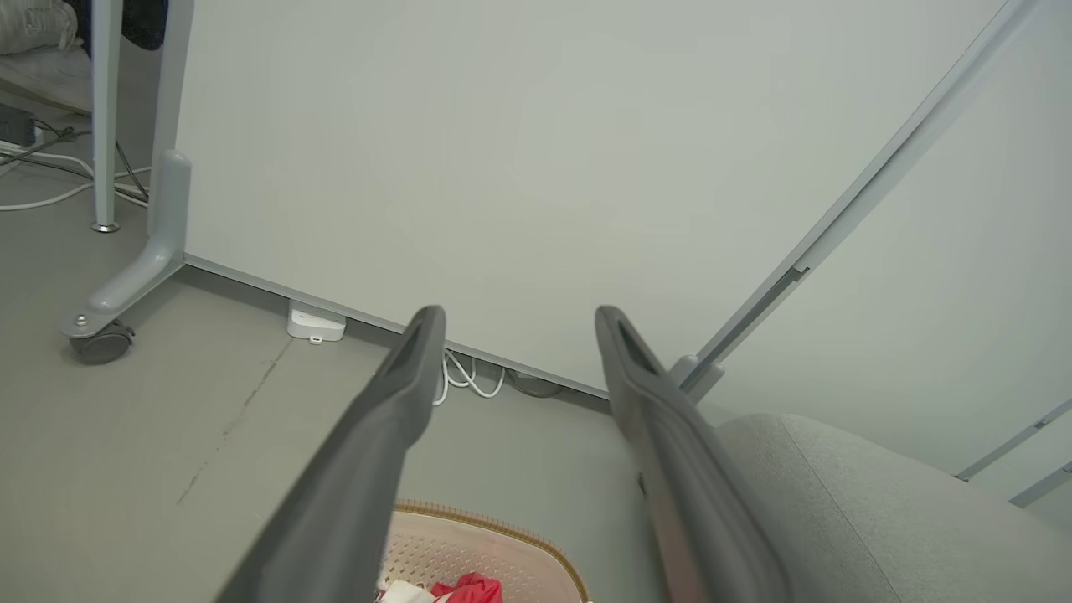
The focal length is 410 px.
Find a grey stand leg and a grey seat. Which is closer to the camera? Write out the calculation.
Grey stand leg: pixel (87, 323), depth ≈ 49.6 cm
Grey seat: pixel (906, 537), depth ≈ 43.7 cm
Depths: 43.7 < 49.6
Closer: grey seat
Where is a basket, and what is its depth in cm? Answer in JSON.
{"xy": [448, 543], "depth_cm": 45.0}
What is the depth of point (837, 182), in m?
0.659
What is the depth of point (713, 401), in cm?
92.9
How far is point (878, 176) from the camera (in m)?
0.661
